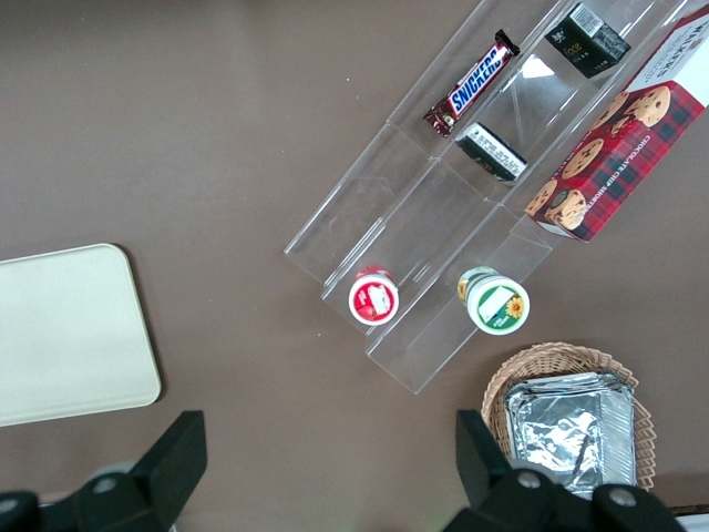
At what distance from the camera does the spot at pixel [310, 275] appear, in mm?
Around 639 mm.

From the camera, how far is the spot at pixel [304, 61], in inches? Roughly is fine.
Depth: 23 in.

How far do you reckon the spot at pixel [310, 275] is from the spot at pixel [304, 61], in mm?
Looks like 290 mm.

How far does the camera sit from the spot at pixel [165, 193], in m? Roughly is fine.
Looks like 0.62 m.

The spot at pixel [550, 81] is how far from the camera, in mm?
Depth: 570 mm.

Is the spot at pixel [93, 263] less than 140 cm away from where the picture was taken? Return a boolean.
true

